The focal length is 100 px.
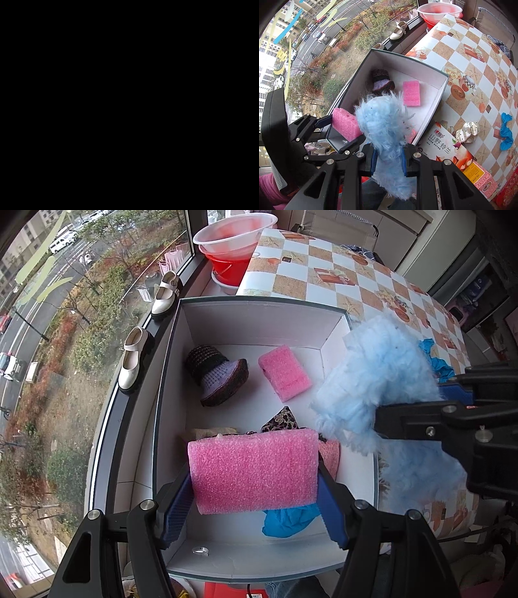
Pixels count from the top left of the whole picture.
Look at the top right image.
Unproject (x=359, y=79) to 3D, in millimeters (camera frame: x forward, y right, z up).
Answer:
(249, -81, 83)

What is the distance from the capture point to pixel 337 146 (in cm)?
23.8

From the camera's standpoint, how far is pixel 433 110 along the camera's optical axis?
0.177m

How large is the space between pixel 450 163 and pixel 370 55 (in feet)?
0.897

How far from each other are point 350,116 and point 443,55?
332 mm

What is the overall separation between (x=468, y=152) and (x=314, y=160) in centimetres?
29.9

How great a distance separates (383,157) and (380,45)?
2.545 ft

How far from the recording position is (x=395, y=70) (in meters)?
0.303

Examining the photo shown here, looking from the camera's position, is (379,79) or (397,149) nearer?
(397,149)

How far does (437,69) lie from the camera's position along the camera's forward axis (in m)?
0.177

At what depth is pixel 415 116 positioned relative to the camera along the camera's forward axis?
10.74 inches

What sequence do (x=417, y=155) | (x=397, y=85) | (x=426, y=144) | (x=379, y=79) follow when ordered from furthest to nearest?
(x=397, y=85) → (x=379, y=79) → (x=426, y=144) → (x=417, y=155)

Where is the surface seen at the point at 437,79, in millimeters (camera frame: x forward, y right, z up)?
(212, 114, 75)

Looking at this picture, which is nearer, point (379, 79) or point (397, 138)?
point (397, 138)

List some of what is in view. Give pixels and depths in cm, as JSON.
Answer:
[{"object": "spotted scrunchie", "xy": [467, 130], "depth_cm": 18.1}]

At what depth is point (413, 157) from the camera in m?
0.076

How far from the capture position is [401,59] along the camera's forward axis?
0.709ft

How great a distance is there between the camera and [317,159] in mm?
94
